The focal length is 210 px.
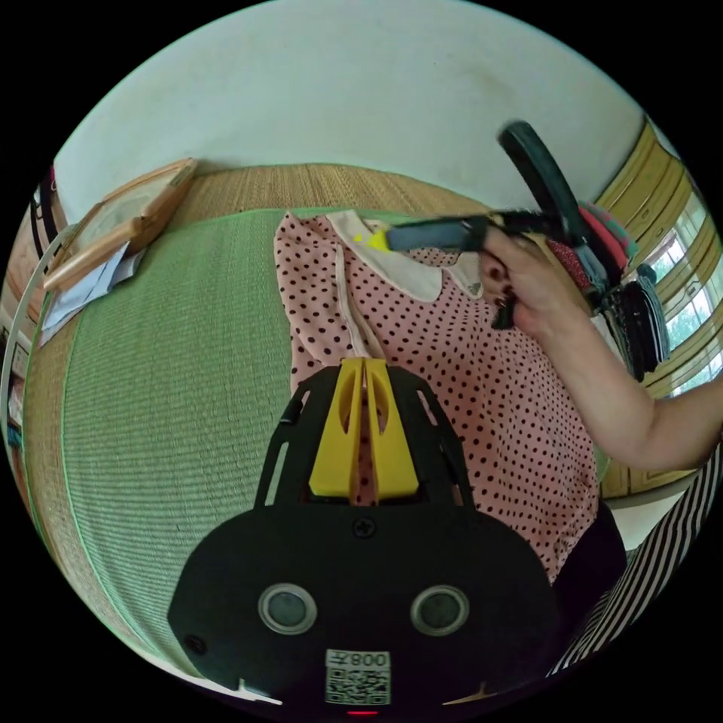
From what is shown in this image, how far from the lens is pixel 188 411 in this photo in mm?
190

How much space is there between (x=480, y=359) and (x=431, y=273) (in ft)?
0.599

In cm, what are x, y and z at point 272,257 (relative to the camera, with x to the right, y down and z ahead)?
(-15.1, -17.9, 29.9)

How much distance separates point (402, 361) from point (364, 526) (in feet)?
0.787

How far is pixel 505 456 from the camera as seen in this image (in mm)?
265

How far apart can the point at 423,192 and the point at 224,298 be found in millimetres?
732

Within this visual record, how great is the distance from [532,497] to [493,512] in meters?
0.105

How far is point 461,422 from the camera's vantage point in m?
0.266

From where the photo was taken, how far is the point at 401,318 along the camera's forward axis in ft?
1.032

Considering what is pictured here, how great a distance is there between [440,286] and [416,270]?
54 millimetres

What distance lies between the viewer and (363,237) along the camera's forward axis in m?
0.351

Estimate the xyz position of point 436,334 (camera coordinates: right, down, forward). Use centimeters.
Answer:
(11.4, -5.4, 32.4)

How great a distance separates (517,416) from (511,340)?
0.526ft

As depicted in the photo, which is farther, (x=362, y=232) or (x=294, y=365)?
(x=362, y=232)

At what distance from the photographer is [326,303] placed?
0.284m

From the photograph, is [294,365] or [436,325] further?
[436,325]

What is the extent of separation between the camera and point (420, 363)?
0.281 metres

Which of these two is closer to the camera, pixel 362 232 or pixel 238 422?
pixel 238 422

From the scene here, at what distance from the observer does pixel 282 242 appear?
0.296 meters

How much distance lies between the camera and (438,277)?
36.5 cm

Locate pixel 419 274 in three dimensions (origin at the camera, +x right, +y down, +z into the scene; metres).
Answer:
(0.098, -0.170, 0.357)
